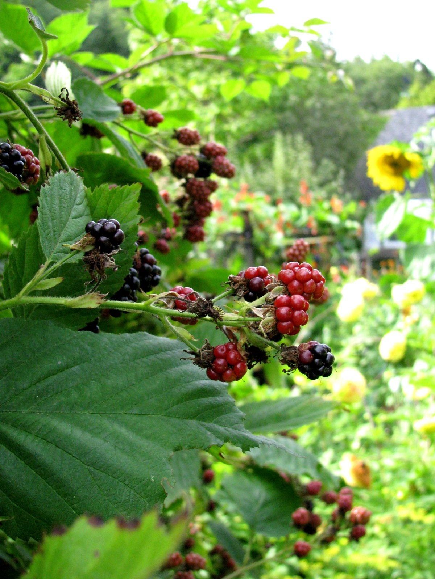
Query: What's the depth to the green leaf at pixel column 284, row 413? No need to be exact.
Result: About 47 cm
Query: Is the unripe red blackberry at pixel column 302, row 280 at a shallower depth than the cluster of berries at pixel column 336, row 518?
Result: Yep
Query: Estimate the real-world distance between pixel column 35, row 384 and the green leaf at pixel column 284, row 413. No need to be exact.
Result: About 19 cm
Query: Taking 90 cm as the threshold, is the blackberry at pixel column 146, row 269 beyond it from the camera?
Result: Nope
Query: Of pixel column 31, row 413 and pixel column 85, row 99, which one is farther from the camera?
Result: Pixel column 85, row 99
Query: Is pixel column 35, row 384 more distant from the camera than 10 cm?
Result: Yep
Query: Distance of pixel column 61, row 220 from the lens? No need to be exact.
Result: About 32 cm
